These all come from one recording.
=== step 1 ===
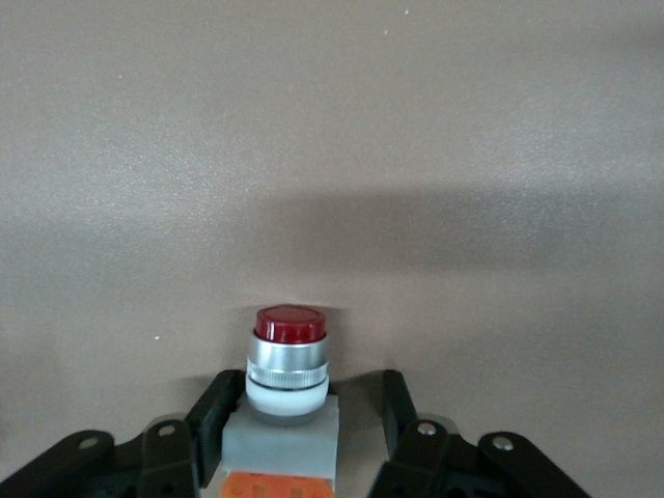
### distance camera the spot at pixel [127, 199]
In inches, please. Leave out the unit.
6

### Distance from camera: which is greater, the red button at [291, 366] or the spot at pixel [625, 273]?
spot at pixel [625, 273]

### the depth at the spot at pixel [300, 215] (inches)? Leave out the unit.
6

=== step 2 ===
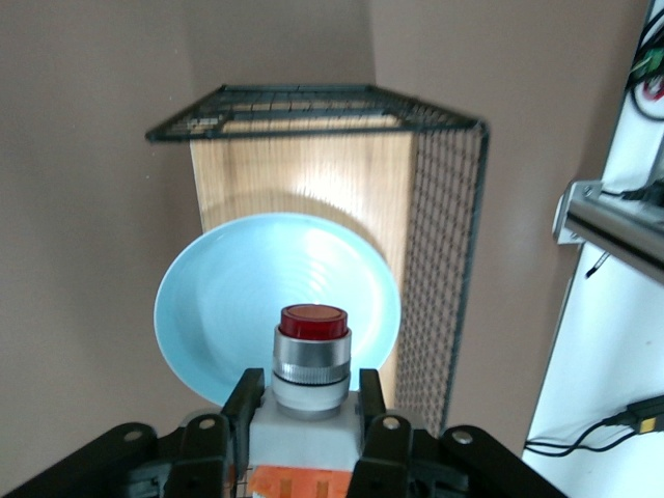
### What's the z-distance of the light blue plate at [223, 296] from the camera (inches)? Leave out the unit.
12

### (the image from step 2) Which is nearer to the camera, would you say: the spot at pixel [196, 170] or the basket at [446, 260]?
spot at pixel [196, 170]

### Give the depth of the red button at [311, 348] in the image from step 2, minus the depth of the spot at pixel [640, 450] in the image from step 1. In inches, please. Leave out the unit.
-1

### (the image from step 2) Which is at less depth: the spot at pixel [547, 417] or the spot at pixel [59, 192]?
spot at pixel [59, 192]

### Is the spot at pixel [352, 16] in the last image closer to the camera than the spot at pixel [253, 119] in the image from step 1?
no

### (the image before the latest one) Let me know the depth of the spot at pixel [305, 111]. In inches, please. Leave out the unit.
6

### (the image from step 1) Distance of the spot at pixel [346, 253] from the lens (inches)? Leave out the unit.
6

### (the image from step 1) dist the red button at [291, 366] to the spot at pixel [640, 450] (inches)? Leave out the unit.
6

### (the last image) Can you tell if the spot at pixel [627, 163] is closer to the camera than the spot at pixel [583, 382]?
yes

